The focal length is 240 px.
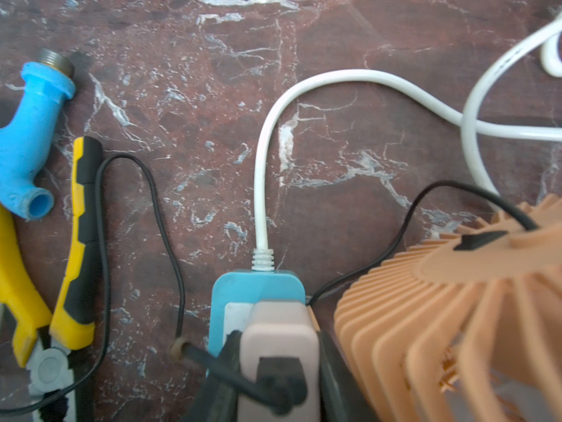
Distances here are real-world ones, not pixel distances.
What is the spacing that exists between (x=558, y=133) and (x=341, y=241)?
0.543 ft

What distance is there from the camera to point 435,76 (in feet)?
0.599

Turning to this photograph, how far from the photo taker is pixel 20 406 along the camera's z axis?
5.58 inches

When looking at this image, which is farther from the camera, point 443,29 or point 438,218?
point 443,29

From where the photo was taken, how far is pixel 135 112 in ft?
0.586

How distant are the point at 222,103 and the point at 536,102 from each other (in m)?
0.236

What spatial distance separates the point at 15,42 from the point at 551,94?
42.7 centimetres

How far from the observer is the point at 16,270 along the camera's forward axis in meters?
0.147

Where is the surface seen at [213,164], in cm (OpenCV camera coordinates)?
(-4.9, -3.1, 17.0)

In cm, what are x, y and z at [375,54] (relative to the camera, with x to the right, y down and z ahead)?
(7.5, -11.5, 18.7)

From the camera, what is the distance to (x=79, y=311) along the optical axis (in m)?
0.138

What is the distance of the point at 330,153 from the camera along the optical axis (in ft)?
0.563

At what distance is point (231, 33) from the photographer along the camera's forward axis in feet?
0.629

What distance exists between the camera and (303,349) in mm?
76

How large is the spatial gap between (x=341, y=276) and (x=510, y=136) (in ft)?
0.506

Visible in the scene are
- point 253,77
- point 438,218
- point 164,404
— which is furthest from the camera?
point 253,77

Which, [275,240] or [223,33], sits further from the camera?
[223,33]

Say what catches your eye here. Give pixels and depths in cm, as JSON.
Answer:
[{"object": "pink plug", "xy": [278, 321], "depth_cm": 8.1}]
